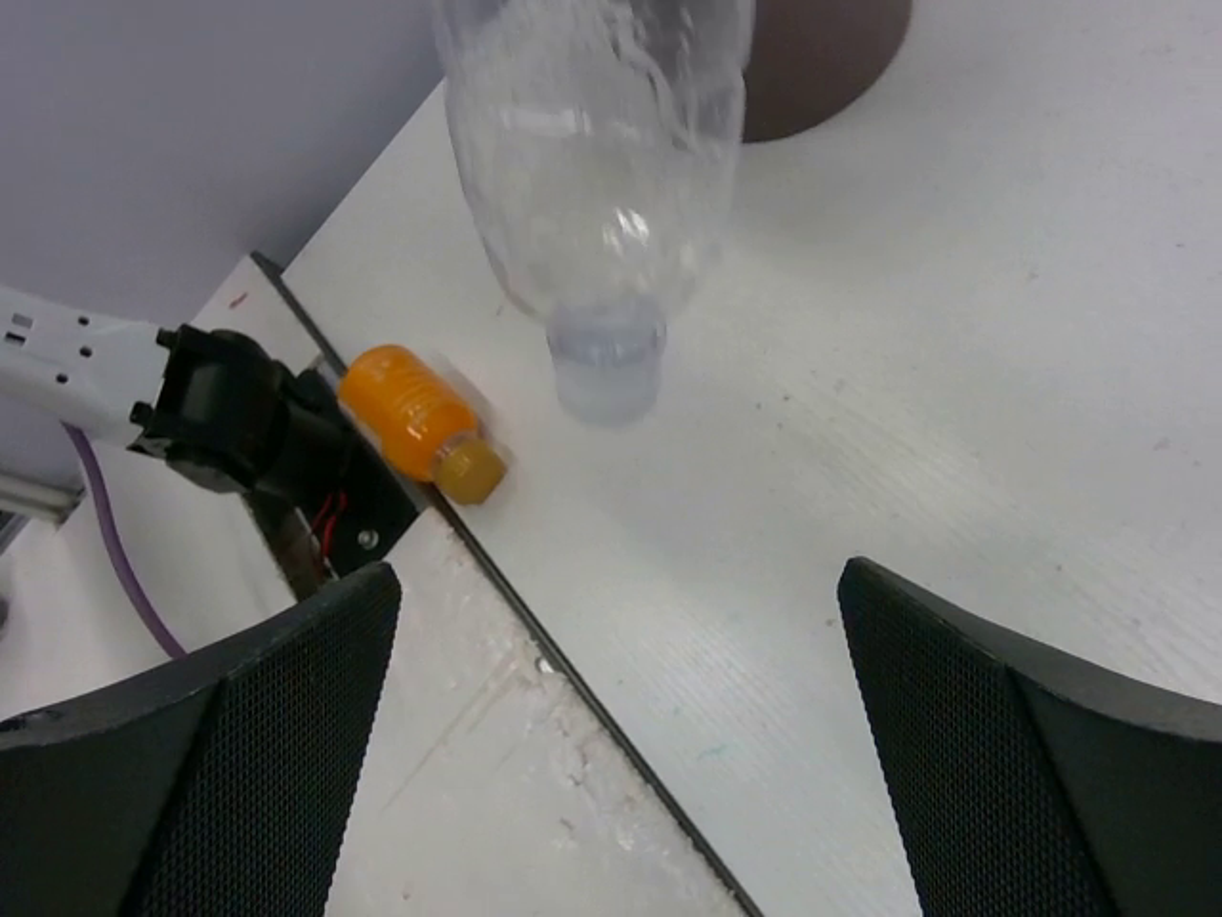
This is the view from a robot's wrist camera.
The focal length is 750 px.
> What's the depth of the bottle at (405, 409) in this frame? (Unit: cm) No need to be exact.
46 cm.
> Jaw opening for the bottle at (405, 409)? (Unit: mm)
59 mm.
